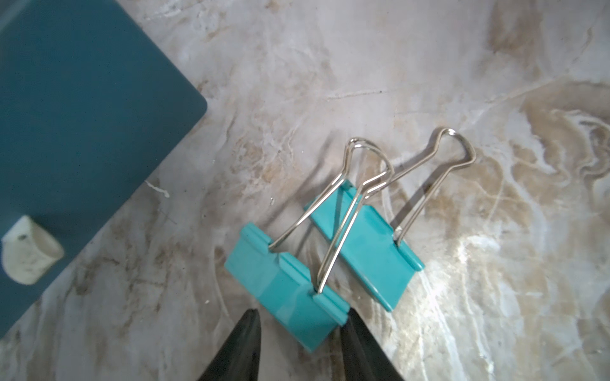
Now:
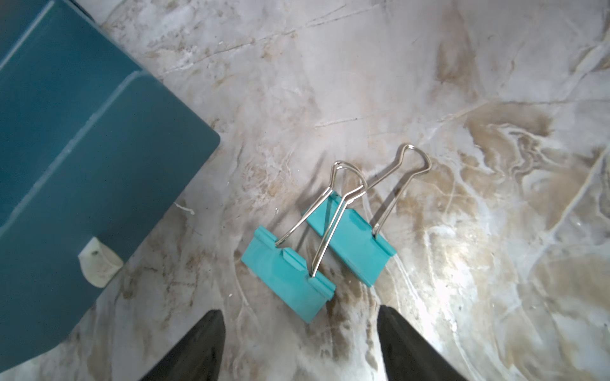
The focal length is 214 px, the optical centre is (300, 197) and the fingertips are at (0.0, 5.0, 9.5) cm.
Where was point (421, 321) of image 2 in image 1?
[448, 356]
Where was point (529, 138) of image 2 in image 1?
[605, 131]
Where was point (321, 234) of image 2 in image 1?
[329, 236]
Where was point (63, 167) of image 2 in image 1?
out of view
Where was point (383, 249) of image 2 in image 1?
[408, 261]
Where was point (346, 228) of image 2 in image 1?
[360, 230]
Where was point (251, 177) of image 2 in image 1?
[243, 156]
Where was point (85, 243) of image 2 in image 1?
[13, 222]
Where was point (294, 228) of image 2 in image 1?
[294, 226]
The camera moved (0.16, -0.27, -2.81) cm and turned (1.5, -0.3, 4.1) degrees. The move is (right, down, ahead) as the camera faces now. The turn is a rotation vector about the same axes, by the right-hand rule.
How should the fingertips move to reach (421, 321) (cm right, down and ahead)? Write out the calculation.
In image 1: (448, 356)
Lens distortion: small
Corrected for the turn = (448, 356) rotated by (-1.5, 0.3, -4.1) degrees = (464, 354)
Parallax in x = 464 - 421 = 43 px
Pixels from centre = 464 - 300 = 164 px
Depth = (focal length * move right - pixels from centre * move ahead) / parallax = (214 * 0.16 - 164 * (-2.81)) / 43 = (34.24 - (-460.84)) / 43 = 495.08 / 43 = 11.5 cm
Right of the camera: about 6.5 cm
Down from the camera: about 6.2 cm
Offset = (right, down, depth) - fingertips = (6.5, 6.2, 11.5) - (0.0, 5.0, 9.5) = (6.5, 1.2, 2.0) cm
Between the fingers? no
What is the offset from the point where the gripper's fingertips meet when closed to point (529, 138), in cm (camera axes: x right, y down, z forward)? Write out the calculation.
In image 1: (605, 131)
Lens distortion: small
Corrected for the turn = (605, 131) rotated by (-1.5, 0.3, -4.1) degrees = (600, 115)
Parallax in x = 600 - 529 = 71 px
Pixels from centre = 600 - 300 = 300 px
Depth = (focal length * move right - pixels from centre * move ahead) / parallax = (214 * 0.16 - 300 * (-2.81)) / 71 = (34.24 - (-843)) / 71 = 877.24 / 71 = 12.4 cm
Right of the camera = (x - centre x) * depth / focal length = (529 - 300) * 12.4 / 214 = 13.3 cm
Down from the camera = (y - centre y) * depth / focal length = (138 - 197) * 12.4 / 214 = -3.4 cm
Offset = (right, down, depth) - fingertips = (13.3, -3.4, 12.4) - (0.0, 5.0, 9.5) = (13.3, -8.4, 2.9) cm
Between the fingers? no
